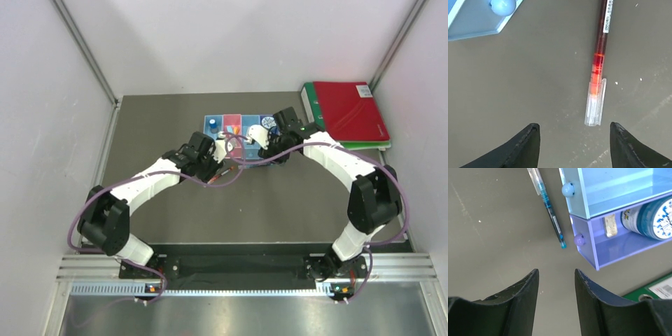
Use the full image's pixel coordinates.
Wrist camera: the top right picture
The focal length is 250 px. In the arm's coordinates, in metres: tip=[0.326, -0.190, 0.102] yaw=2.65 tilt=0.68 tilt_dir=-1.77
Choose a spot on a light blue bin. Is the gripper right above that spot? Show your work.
Light blue bin: pixel (462, 5)
Going straight down, the gripper lands at: (595, 99)
Gap right in the image ≈ -0.072 m
Gap up in the image ≈ 0.075 m
Image right, in the arm's axes = (cos(yaw), sin(yaw)) = (cos(2.65), sin(2.65)) = (-0.882, 0.472)
Image up, in the arm's axes = (-sin(yaw), cos(yaw)) = (-0.472, -0.882)
Move = gap right · image right + gap up · image up = -0.072 · (-0.882, 0.472) + 0.075 · (-0.472, -0.882) = (0.028, -0.100) m
Target = tip + move = (0.326, -0.190) + (0.028, -0.100) = (0.354, -0.290) m
Distance to move = √(0.028² + (-0.100)²) = 0.104 m
Lined up (within 0.02 m)? 0.104 ≥ 0.02, so no
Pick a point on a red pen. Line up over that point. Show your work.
Red pen: pixel (602, 28)
Going straight down, the gripper lands at: (595, 99)
Gap right in the image ≈ 0.006 m
Gap up in the image ≈ 0.062 m
Image right, in the arm's axes = (cos(yaw), sin(yaw)) = (cos(2.65), sin(2.65)) = (-0.882, 0.472)
Image up, in the arm's axes = (-sin(yaw), cos(yaw)) = (-0.472, -0.882)
Move = gap right · image right + gap up · image up = 0.006 · (-0.882, 0.472) + 0.062 · (-0.472, -0.882) = (-0.035, -0.052) m
Target = tip + move = (0.326, -0.190) + (-0.035, -0.052) = (0.291, -0.242) m
Distance to move = √((-0.035)² + (-0.052)²) = 0.063 m
Lined up before moving (within 0.02 m)? 0.063 ≥ 0.02, so no
